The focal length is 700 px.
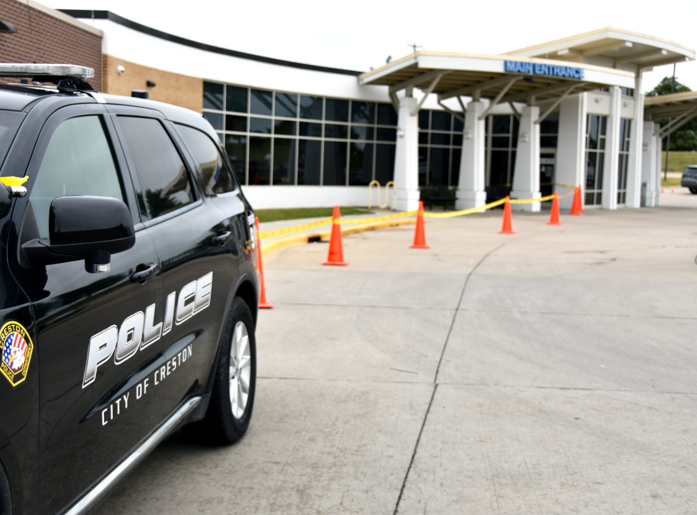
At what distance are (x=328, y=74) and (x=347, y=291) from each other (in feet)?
61.6

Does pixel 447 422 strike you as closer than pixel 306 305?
Yes

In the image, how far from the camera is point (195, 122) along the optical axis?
4.53m

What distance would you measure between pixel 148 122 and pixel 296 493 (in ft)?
6.89

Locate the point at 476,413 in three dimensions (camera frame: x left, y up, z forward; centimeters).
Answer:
(-90, -110, 498)

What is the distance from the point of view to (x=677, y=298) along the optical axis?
31.2 feet

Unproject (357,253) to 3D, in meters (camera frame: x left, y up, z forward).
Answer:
(-0.18, 0.08, 14.36)

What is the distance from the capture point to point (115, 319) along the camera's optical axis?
8.98ft

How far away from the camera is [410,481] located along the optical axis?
3.85 meters

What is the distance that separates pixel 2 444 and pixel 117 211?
0.82 meters

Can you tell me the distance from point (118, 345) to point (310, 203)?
24847mm

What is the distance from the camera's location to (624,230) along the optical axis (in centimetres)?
2045

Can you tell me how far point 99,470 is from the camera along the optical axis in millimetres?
2672

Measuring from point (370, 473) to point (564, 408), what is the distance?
1.84m

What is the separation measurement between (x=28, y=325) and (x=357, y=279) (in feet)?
29.6

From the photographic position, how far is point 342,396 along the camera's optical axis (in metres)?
5.34

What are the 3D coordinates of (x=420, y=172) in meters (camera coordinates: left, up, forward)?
(-3.15, 3.72, 30.78)

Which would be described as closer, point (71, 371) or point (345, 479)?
point (71, 371)

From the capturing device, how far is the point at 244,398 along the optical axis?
4480mm

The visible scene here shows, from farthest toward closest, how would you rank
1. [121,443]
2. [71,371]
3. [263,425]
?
[263,425] > [121,443] > [71,371]

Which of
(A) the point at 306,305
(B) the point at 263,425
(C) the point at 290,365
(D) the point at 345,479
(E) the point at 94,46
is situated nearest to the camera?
(D) the point at 345,479

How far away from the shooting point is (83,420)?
8.23ft
